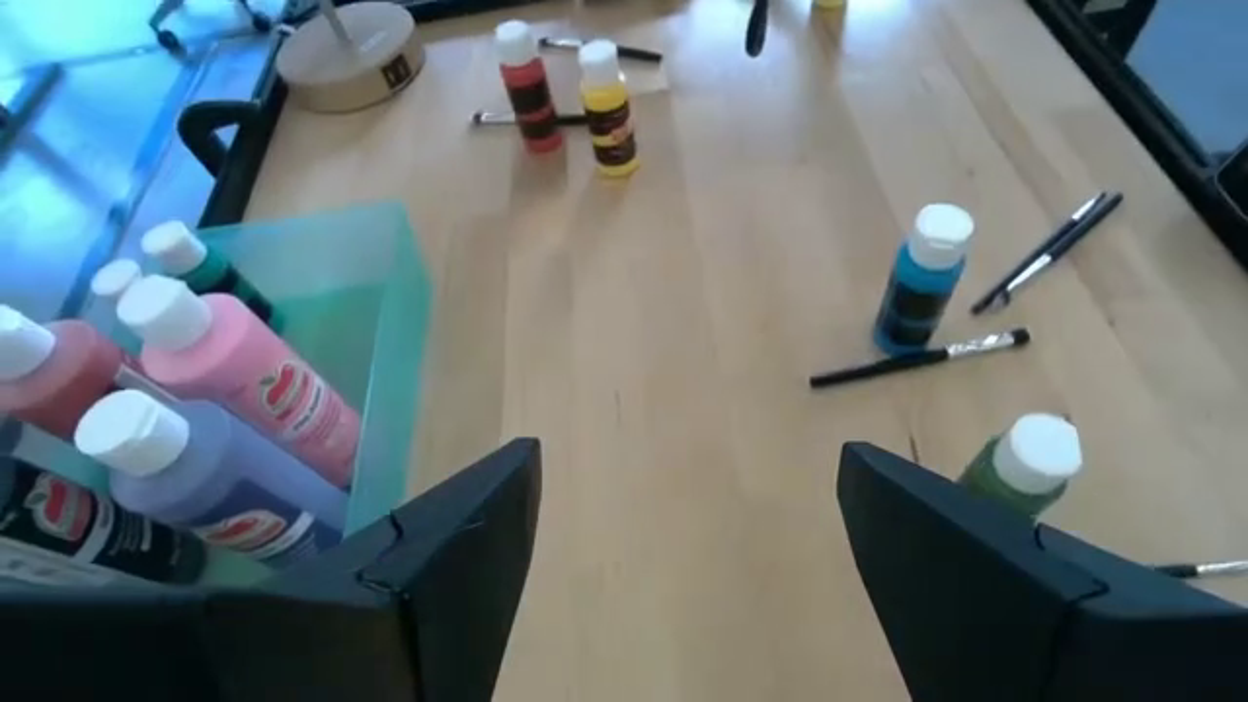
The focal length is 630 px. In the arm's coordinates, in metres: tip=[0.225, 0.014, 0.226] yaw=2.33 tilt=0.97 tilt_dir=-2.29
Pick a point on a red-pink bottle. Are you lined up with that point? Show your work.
Red-pink bottle: at (63, 363)
Where the gripper would land if it went straight down: (716, 682)
Error right in the image ≈ -0.284 m
Error up in the image ≈ 0.114 m
Image right, in the arm's axes = (cos(yaw), sin(yaw)) = (cos(2.33), sin(2.33)) = (-0.688, 0.725)
Image up, in the arm's axes = (-sin(yaw), cos(yaw)) = (-0.725, -0.688)
Move = error right × image right + error up × image up = -0.284 × (-0.688, 0.725) + 0.114 × (-0.725, -0.688) = (0.113, -0.284) m
Target = tip + move = (0.225, 0.014) + (0.113, -0.284) = (0.338, -0.270) m
Length of the move = √(0.113² + (-0.284)²) = 0.306 m
Lined up (within 0.02 m)? 0.306 ≥ 0.02, so no
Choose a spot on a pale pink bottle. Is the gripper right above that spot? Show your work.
Pale pink bottle: at (215, 353)
Where the gripper would land if it went straight down: (716, 682)
Error right in the image ≈ -0.209 m
Error up in the image ≈ 0.114 m
Image right, in the arm's axes = (cos(yaw), sin(yaw)) = (cos(2.33), sin(2.33)) = (-0.688, 0.725)
Image up, in the arm's axes = (-sin(yaw), cos(yaw)) = (-0.725, -0.688)
Move = error right × image right + error up × image up = -0.209 × (-0.688, 0.725) + 0.114 × (-0.725, -0.688) = (0.061, -0.230) m
Target = tip + move = (0.225, 0.014) + (0.061, -0.230) = (0.286, -0.216) m
Length of the move = √(0.061² + (-0.230)²) = 0.238 m
Lined up (within 0.02 m)? 0.238 ≥ 0.02, so no
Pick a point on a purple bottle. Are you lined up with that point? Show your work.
Purple bottle: at (201, 476)
Where the gripper would land if it went straight down: (716, 682)
Error right in the image ≈ -0.193 m
Error up in the image ≈ 0.055 m
Image right, in the arm's axes = (cos(yaw), sin(yaw)) = (cos(2.33), sin(2.33)) = (-0.688, 0.725)
Image up, in the arm's axes = (-sin(yaw), cos(yaw)) = (-0.725, -0.688)
Move = error right × image right + error up × image up = -0.193 × (-0.688, 0.725) + 0.055 × (-0.725, -0.688) = (0.093, -0.178) m
Target = tip + move = (0.225, 0.014) + (0.093, -0.178) = (0.318, -0.164) m
Length of the move = √(0.093² + (-0.178)²) = 0.201 m
Lined up (within 0.02 m)? 0.201 ≥ 0.02, so no
